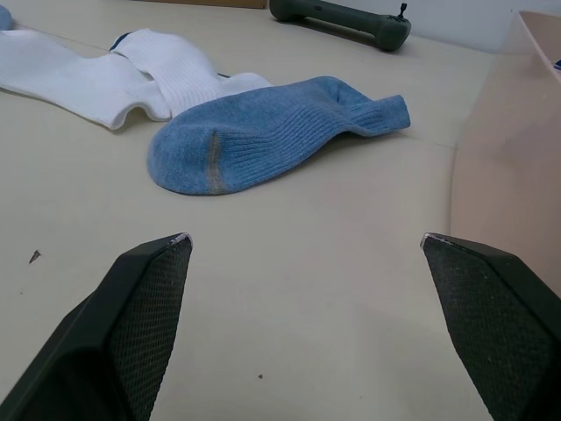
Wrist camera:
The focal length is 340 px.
what is distance of pixel (319, 121) to the camera
(in cm) Leave out the unit.
Answer:
23.0
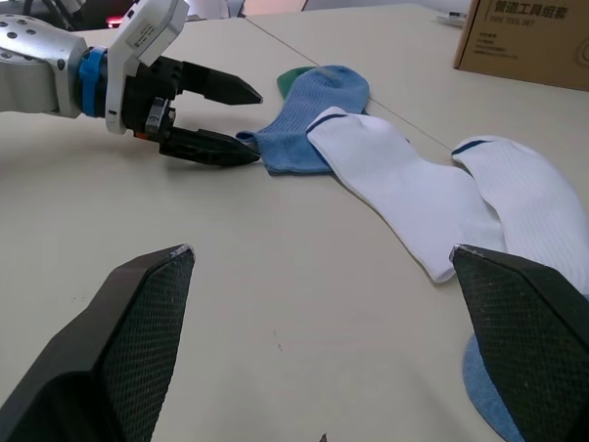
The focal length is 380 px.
what is distance of pixel (63, 49) to the camera
(in cm) Leave out the unit.
Answer:
25.8
